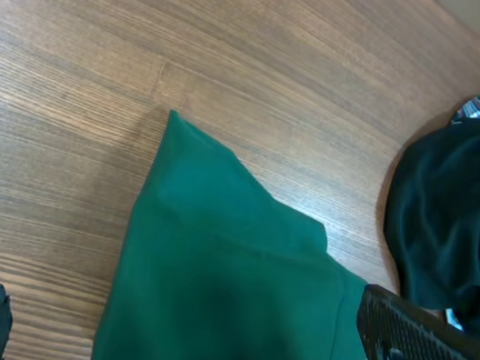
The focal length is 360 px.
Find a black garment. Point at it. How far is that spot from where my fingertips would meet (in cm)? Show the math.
Where the fingertips would meet: at (183, 303), depth ≈ 9.5 cm
Black garment: at (465, 202), depth ≈ 45.6 cm
Forward = object depth - fingertip depth = 45.6 - 9.5 = 36.1 cm
Right of the fingertips ≈ 35.6 cm
Down from the fingertips ≈ 0.1 cm
Distance = sqrt(forward^2 + right^2 + down^2) = sqrt(36.1^2 + 35.6^2 + 0.1^2) = 50.7 cm
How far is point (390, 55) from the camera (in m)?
0.495
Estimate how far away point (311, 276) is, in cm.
40.5
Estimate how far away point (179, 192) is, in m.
0.356
